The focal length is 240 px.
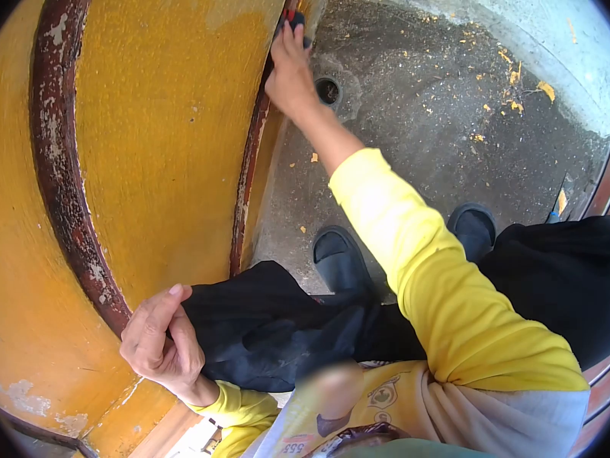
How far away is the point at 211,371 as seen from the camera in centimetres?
23.8

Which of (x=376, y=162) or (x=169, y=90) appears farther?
(x=376, y=162)

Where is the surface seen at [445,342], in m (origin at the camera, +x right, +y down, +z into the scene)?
(0.117, 0.095, 0.153)

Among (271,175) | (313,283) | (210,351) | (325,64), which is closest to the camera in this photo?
(210,351)

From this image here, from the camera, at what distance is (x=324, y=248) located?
0.518m

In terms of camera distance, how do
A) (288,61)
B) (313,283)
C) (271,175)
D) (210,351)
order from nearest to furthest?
1. (210,351)
2. (288,61)
3. (271,175)
4. (313,283)

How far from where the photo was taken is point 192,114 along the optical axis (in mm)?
221

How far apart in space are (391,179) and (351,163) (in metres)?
0.052

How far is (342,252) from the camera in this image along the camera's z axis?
0.498m

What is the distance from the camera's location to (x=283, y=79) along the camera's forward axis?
26.4cm

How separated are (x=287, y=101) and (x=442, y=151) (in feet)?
0.926

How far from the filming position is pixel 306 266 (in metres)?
0.601

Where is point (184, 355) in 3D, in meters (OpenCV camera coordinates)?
(-0.106, 0.113, 0.166)

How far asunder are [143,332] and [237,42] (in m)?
0.317

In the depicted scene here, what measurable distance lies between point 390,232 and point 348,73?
30.1 centimetres

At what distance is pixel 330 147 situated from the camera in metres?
0.292

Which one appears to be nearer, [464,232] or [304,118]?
[304,118]

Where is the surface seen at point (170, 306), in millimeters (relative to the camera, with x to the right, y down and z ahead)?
(-107, 63, 157)

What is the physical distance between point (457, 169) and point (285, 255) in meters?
0.455

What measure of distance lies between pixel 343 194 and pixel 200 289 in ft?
0.783

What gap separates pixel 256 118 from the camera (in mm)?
363

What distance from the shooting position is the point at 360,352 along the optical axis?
0.321m
